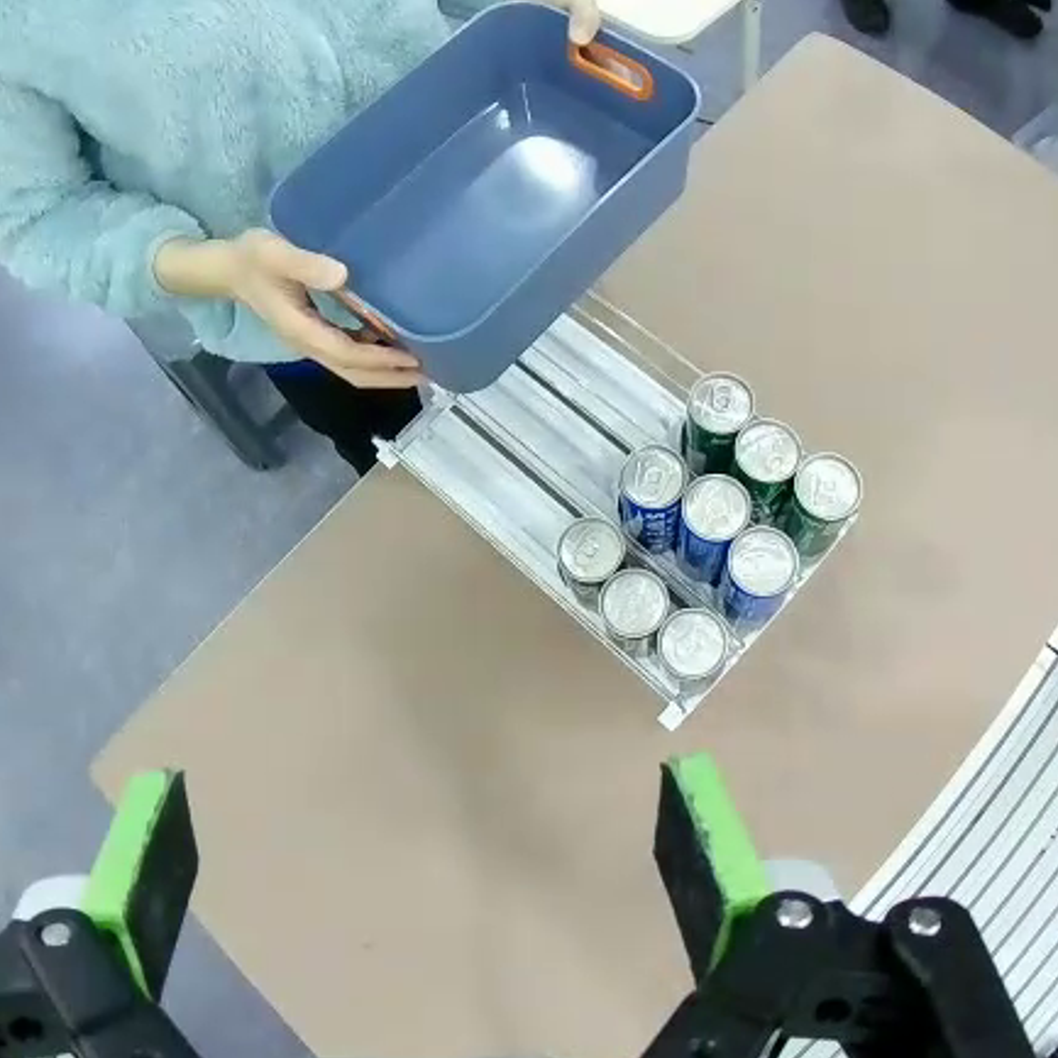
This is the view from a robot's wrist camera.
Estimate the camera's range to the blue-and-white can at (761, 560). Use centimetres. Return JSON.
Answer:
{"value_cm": 59.7}
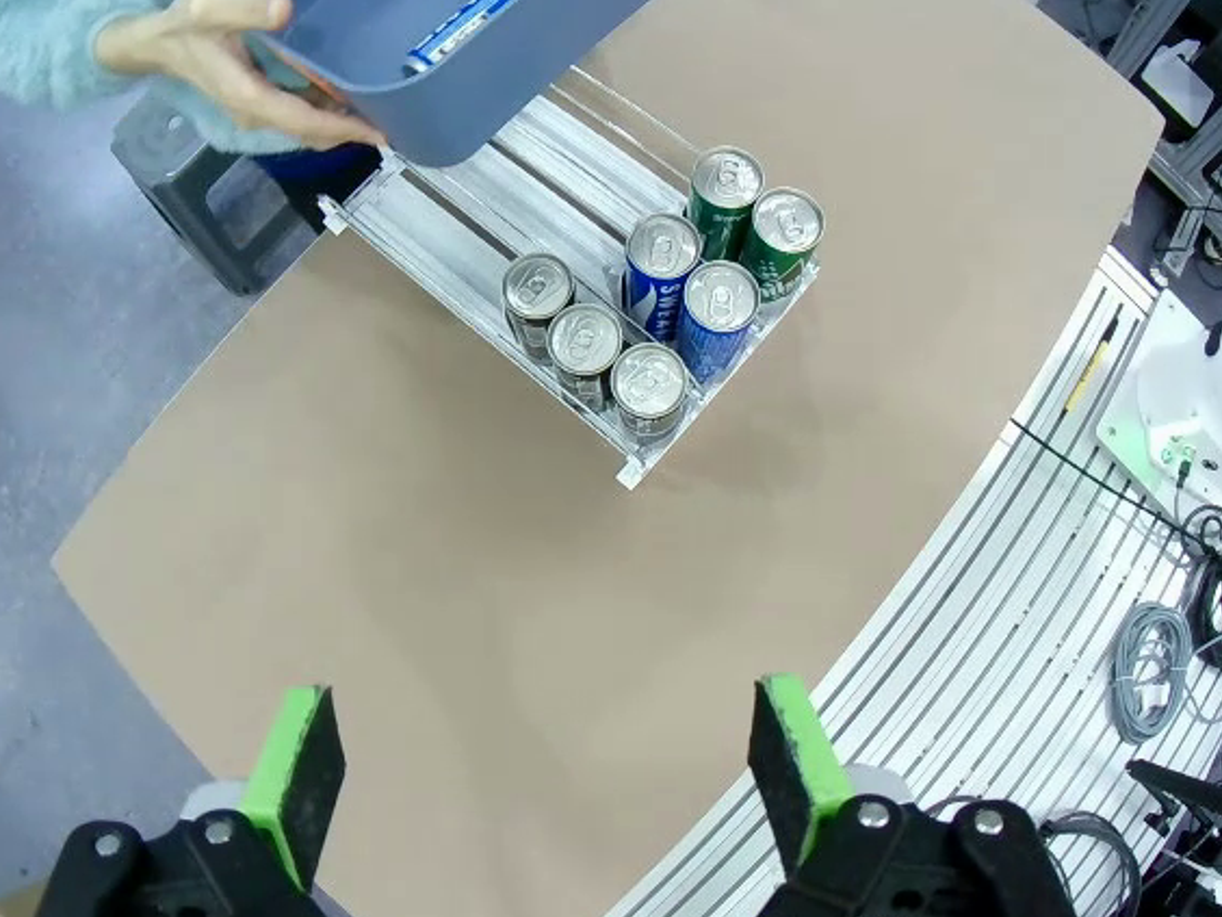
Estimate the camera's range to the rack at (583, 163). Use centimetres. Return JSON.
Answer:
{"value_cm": 68.2}
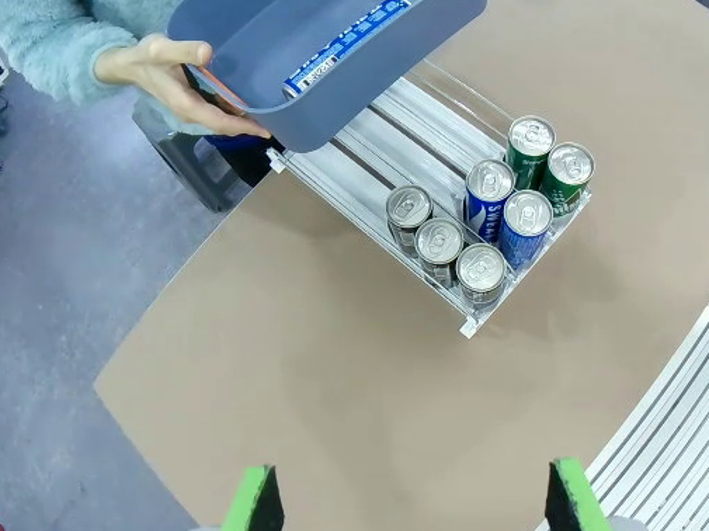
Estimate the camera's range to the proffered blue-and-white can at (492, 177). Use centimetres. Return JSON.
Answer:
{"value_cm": 51.6}
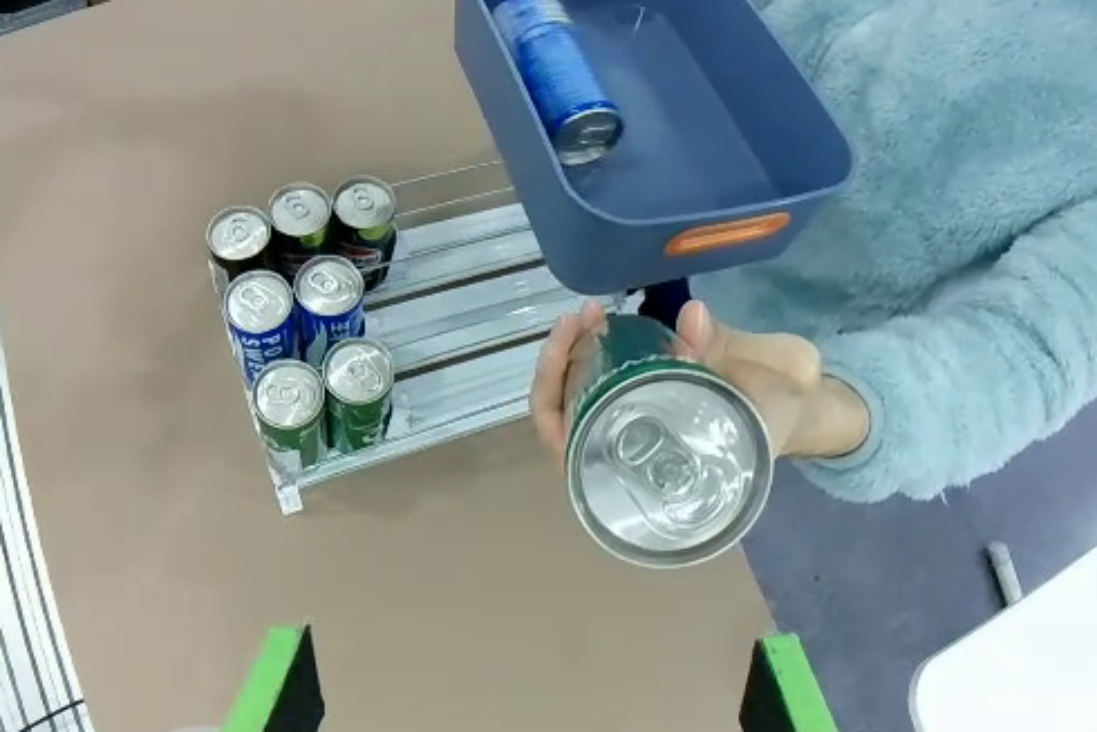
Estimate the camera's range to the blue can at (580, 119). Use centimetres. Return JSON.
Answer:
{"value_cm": 47.8}
